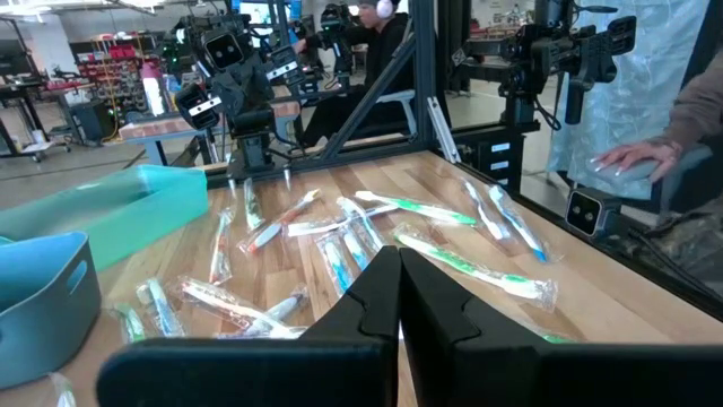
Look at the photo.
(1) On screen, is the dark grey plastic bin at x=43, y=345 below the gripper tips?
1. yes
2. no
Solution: 1
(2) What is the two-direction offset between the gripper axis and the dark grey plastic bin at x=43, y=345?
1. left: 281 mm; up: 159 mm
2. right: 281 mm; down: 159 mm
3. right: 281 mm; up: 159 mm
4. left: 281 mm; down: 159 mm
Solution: 4
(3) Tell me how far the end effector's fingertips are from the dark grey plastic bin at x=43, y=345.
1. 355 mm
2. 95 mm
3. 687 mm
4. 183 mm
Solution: 1
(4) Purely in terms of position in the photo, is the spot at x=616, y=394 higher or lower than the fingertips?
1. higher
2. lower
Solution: 2
